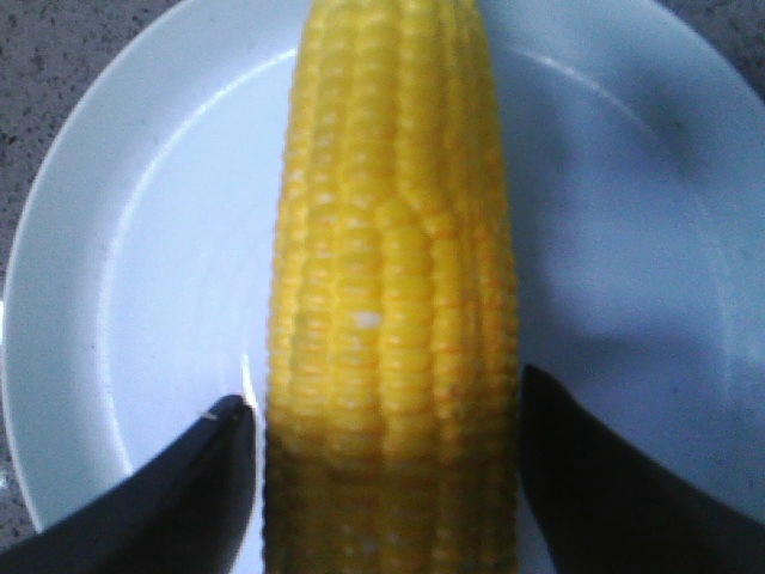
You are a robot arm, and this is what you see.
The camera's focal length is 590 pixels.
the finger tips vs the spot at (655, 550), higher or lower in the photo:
Higher
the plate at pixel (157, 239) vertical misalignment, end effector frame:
Up: 24mm
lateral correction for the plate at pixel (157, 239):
Left
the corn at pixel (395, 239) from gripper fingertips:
46mm
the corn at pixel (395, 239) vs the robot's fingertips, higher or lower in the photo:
Higher
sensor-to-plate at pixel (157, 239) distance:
157mm
